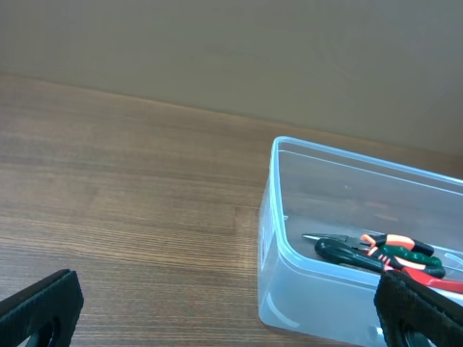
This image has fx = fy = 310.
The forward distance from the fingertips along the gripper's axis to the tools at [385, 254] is 213 mm.
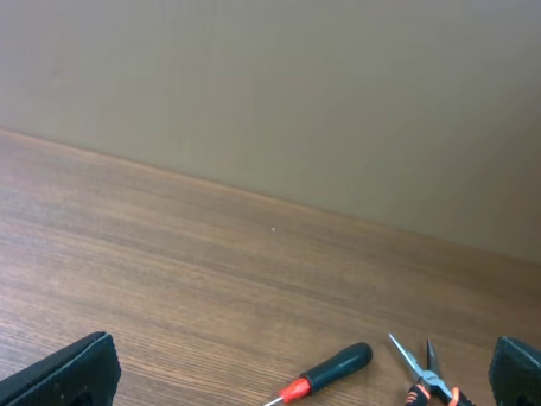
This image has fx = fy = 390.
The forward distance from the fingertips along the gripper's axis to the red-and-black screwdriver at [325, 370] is 162 mm.
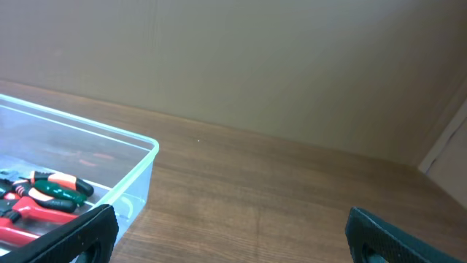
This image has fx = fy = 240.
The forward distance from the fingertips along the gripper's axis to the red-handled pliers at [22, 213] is 130 mm.
